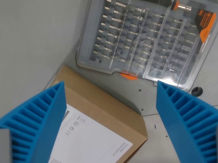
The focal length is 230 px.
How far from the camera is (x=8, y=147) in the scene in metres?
0.087

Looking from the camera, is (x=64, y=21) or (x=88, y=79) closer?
(x=64, y=21)

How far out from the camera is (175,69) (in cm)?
32.7

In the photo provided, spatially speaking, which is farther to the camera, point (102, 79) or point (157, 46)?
point (102, 79)

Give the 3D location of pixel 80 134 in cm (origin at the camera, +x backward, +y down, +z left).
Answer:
(-32.1, 7.3, 3.9)

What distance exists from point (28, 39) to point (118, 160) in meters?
0.219

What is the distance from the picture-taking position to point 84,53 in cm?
32.4

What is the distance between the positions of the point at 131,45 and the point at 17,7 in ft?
0.522

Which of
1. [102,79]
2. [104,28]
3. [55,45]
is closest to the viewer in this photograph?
[104,28]

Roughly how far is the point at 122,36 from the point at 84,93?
0.301ft

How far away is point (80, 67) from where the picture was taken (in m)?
0.343

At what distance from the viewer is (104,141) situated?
1.073 ft

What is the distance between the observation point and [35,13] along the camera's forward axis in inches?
12.35

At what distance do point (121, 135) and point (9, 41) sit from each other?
0.205 metres

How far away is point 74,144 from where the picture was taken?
12.94 inches

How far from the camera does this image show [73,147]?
1.089 feet

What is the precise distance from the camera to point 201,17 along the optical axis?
0.298 meters

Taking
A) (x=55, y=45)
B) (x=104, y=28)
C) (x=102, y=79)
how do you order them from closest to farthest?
(x=104, y=28) < (x=55, y=45) < (x=102, y=79)

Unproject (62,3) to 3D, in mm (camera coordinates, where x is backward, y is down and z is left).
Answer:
(-309, -104, 62)

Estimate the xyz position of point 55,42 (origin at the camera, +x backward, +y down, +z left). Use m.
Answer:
(-0.330, -0.055, 0.075)

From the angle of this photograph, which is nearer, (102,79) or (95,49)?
(95,49)

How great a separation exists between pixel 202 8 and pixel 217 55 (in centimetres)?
8.0
